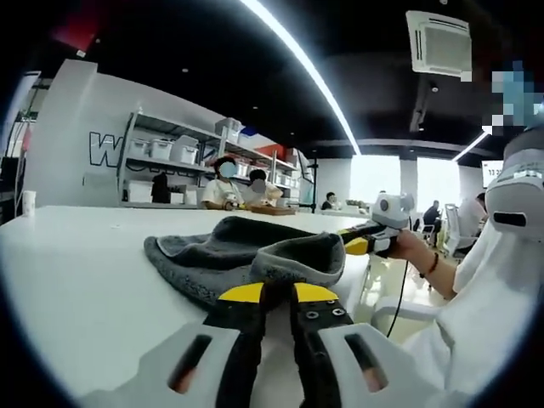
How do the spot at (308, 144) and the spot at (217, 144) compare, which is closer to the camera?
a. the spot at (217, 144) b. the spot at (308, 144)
a.

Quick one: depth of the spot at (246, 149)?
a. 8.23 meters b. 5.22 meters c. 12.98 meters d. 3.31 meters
d.

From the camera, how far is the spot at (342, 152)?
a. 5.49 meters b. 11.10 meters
a.

